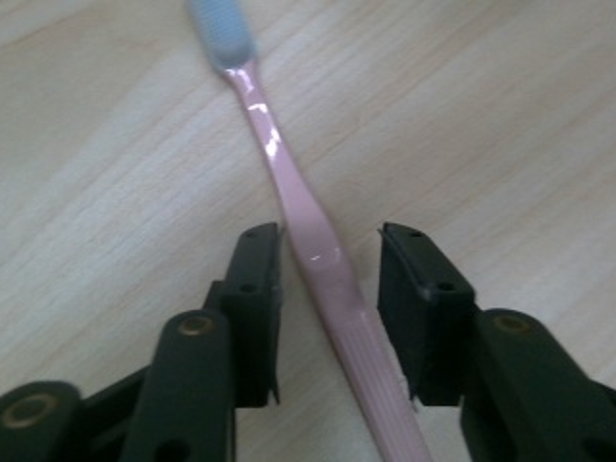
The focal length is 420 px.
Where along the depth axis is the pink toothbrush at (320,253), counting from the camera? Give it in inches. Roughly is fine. 5
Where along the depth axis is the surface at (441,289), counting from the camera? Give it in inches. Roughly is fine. 3
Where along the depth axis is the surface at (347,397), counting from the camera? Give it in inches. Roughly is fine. 5
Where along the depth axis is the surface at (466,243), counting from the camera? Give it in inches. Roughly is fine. 5
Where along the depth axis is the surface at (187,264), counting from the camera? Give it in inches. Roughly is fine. 4
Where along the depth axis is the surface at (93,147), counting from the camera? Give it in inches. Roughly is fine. 4
